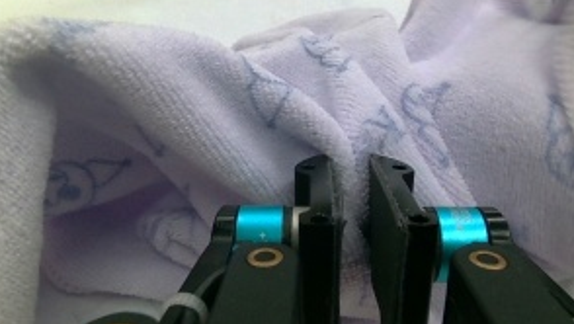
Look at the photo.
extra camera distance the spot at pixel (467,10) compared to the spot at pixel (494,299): 8.3 cm
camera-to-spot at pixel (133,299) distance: 12.5 cm
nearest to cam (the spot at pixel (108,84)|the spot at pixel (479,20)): The spot at pixel (108,84)
